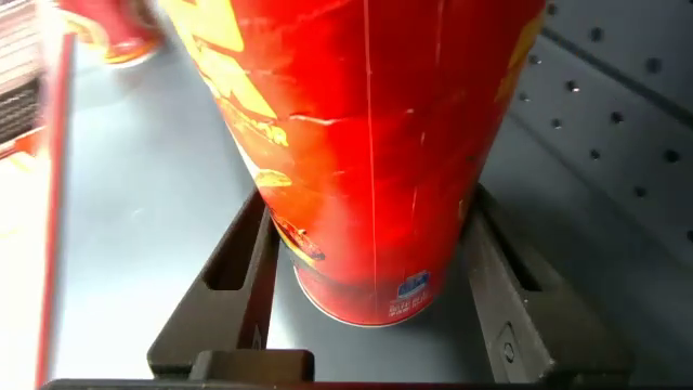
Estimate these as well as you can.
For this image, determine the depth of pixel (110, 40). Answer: ~11.9 inches
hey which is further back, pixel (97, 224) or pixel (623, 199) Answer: pixel (97, 224)
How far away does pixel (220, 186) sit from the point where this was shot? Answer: ~9.5 inches
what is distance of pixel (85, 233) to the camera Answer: ~9.5 inches
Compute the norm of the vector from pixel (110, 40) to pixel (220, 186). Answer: ~7.0 inches
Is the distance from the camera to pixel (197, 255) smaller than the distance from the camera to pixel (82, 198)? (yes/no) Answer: yes
